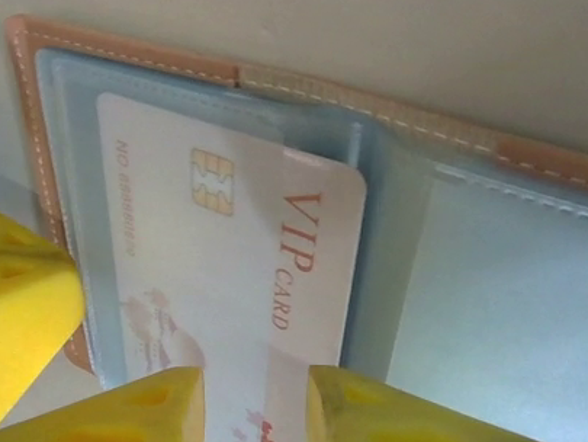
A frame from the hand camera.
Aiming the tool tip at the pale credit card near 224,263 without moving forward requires 0.6cm left and 1.1cm up.
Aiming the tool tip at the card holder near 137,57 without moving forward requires 2.3cm left and 4.6cm up.
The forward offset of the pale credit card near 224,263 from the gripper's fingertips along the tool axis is 2.2cm.
